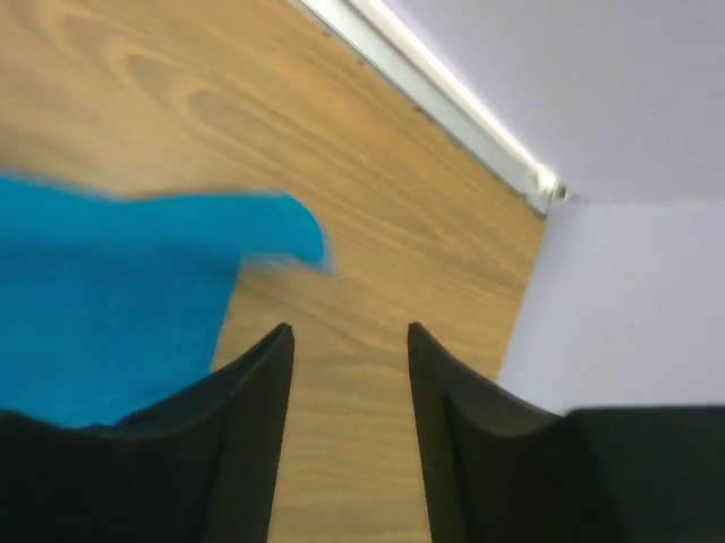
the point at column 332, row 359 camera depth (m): 0.233
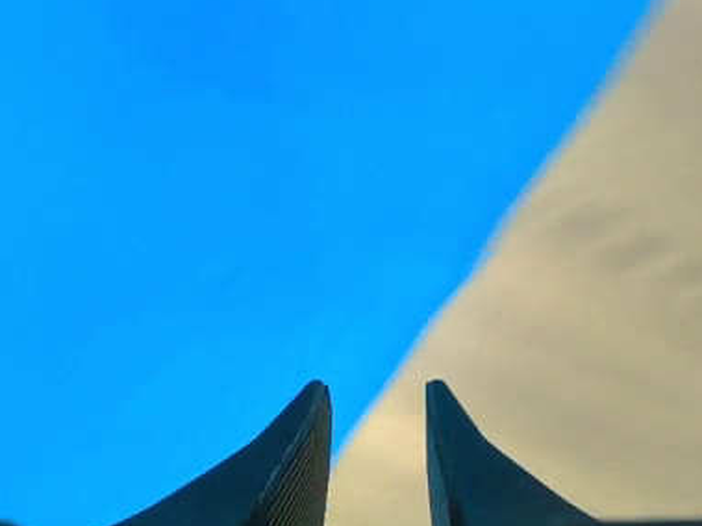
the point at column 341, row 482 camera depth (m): 0.282
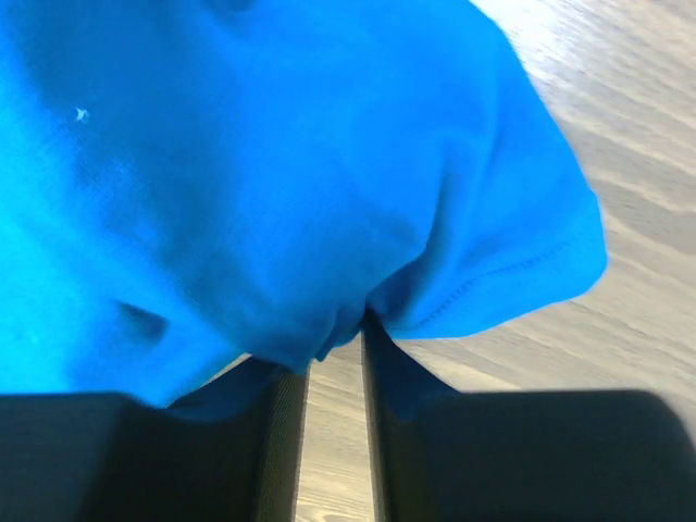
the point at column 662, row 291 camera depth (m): 0.140
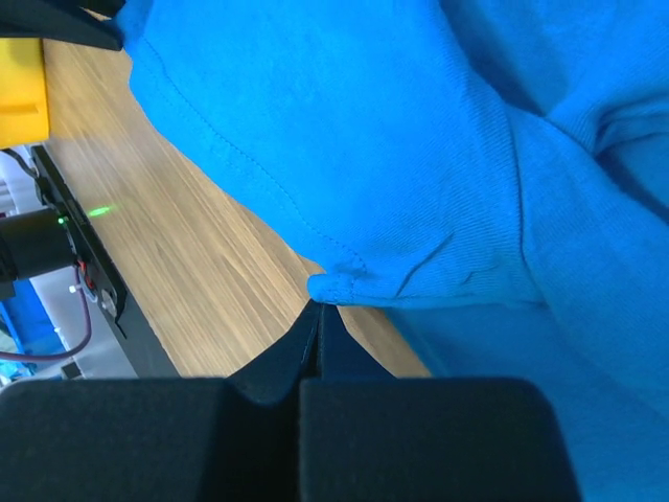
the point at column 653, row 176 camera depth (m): 0.081
